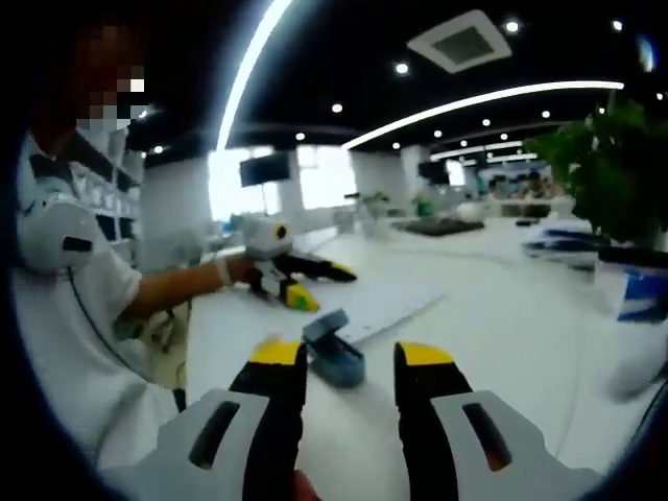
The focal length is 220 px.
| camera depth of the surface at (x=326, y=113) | 386.4 cm |
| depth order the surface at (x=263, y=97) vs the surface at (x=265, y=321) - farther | The surface at (x=263, y=97) |
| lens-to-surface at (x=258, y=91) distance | 263.4 cm |
